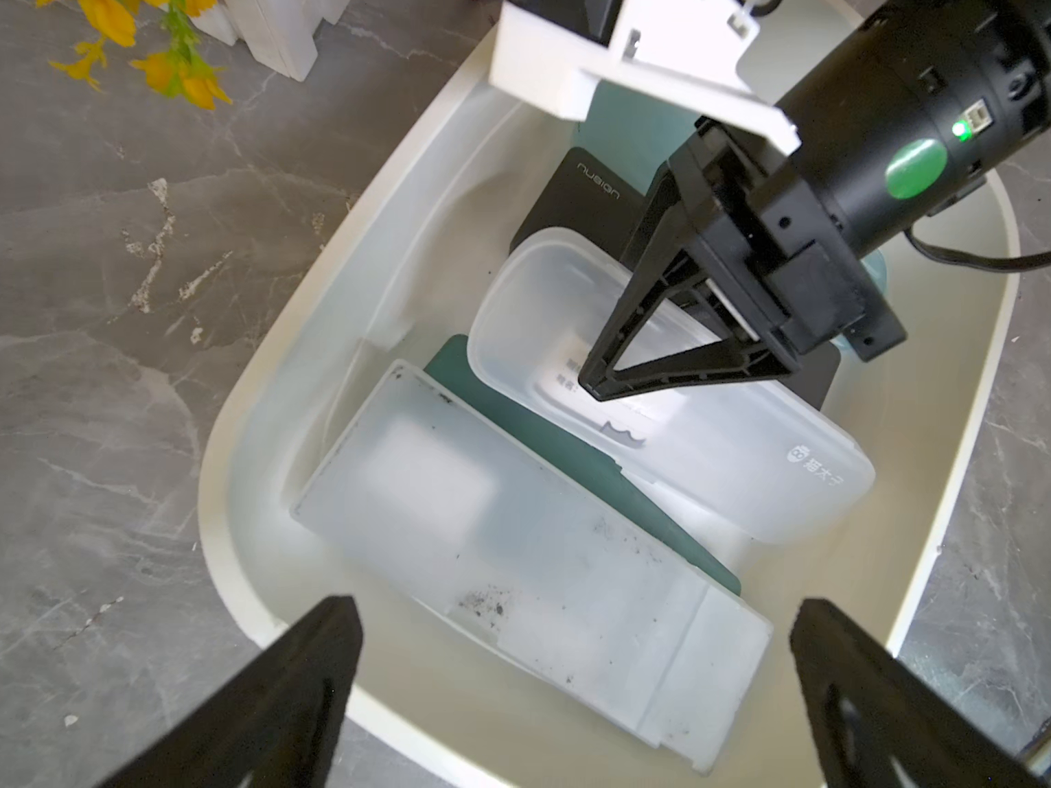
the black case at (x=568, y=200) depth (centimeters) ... 24.4
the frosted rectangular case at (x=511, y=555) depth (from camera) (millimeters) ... 194
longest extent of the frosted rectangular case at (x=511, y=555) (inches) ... 8.3
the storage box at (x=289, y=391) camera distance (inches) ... 6.7
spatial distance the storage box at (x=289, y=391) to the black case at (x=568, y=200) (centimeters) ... 15.6
